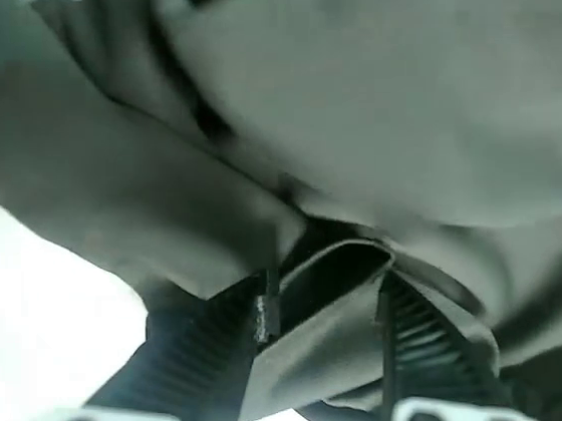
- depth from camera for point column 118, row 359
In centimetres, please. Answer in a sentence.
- From where the picture was taken, point column 118, row 359 is about 18.1 cm away.
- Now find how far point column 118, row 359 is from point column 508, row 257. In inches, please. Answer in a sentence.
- Measured in 3D, the distance from point column 508, row 257 to point column 118, row 359 is 5.9 in.
